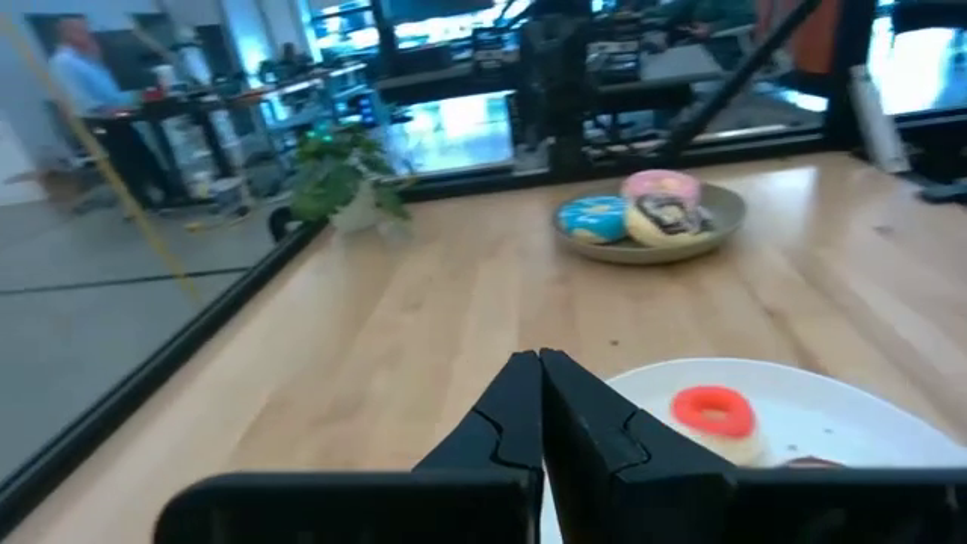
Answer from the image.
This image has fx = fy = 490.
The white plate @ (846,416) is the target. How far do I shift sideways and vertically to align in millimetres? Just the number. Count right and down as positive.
(175, 97)
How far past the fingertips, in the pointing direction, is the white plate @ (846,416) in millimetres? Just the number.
114
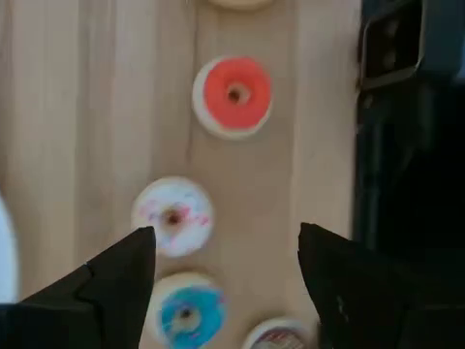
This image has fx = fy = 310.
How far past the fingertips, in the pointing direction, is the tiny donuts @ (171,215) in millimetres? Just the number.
83
